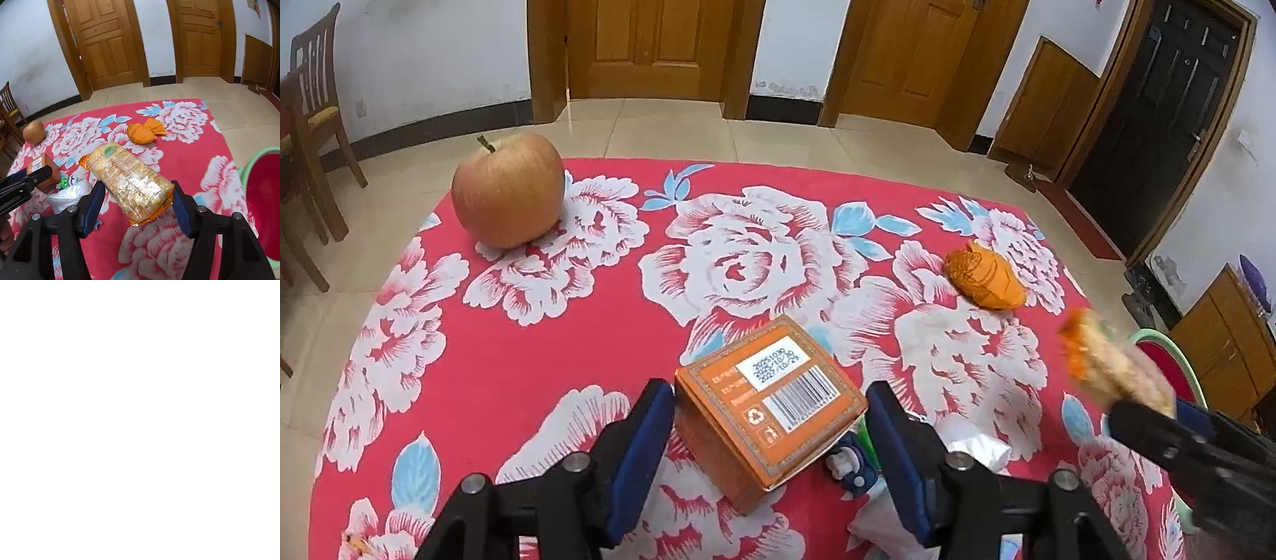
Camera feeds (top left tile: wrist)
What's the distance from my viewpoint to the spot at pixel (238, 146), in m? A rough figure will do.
Maybe 0.82 m.
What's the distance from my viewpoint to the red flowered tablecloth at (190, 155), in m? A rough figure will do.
Maybe 0.20 m.
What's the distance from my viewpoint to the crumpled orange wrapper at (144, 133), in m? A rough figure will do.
Maybe 0.21 m.
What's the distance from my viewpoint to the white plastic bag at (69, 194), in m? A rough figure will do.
Maybe 0.15 m.
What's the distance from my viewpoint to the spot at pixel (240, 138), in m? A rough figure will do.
Maybe 0.86 m.
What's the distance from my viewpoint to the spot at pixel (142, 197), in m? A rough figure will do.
Maybe 0.10 m.
